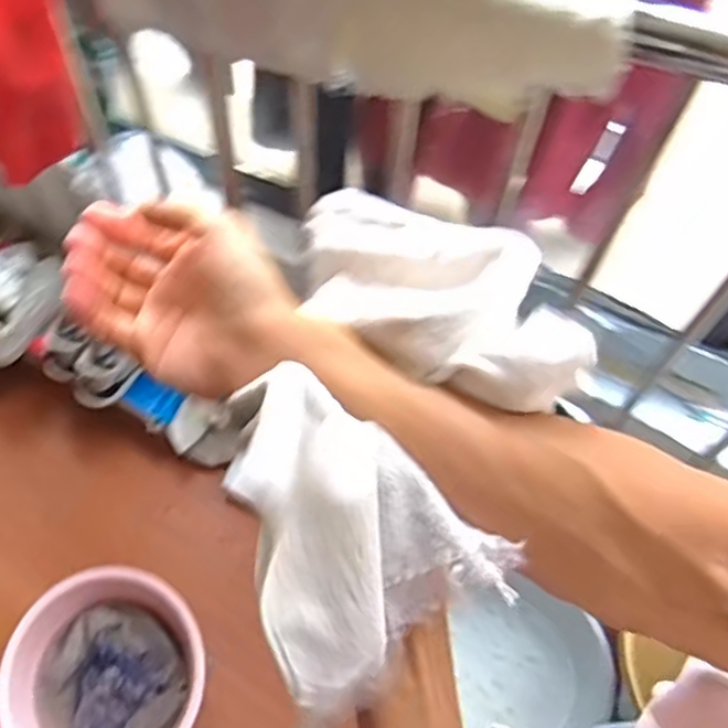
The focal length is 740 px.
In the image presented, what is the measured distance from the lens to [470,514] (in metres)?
0.367

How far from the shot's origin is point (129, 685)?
129.1 cm

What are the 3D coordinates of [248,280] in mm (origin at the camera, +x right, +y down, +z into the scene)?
(-58, -42, 363)

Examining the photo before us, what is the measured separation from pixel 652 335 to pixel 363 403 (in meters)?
0.916

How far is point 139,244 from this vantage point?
412 millimetres

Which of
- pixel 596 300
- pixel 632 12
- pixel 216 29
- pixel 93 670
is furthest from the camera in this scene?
pixel 93 670

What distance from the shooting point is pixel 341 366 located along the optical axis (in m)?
0.365

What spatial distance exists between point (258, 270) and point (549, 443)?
16.3 cm

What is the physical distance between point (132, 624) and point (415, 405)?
3.930 feet

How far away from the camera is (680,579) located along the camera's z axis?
1.189ft

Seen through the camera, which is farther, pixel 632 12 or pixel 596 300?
pixel 596 300

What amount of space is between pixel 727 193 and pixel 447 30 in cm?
62.7

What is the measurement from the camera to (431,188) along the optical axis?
1.393 meters

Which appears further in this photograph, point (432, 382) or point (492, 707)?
point (492, 707)

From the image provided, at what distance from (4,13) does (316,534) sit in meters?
0.859

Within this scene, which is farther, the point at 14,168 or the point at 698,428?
the point at 698,428

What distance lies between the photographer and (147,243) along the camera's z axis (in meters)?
0.413

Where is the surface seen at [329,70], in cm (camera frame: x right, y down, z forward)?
(-3.9, -32.2, 79.0)

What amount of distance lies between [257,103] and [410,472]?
40.39 inches

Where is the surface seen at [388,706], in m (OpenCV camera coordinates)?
(0.009, 0.154, 0.355)

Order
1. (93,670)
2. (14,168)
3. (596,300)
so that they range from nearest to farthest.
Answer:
1. (14,168)
2. (596,300)
3. (93,670)

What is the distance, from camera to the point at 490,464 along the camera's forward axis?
36.5 cm

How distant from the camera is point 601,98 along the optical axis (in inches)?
26.18
